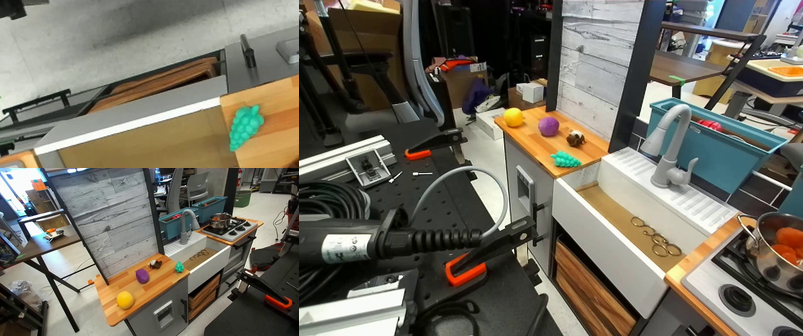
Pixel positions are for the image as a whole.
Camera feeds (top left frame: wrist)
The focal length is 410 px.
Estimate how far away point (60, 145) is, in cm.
71.3
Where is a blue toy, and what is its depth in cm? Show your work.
Pixel: (246, 127)
Opposite edges: (235, 116), (252, 136)
Apparent size = √((252 - 235)² + (136 - 116)²) = 26 px
True size ≈ 4.0 cm
Depth = focal length × true size / apparent size = 410 × 4.0 / 26 = 63.1 cm
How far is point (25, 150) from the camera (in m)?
0.751
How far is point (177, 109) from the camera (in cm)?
65.1
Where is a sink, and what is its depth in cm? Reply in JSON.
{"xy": [171, 143], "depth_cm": 75.1}
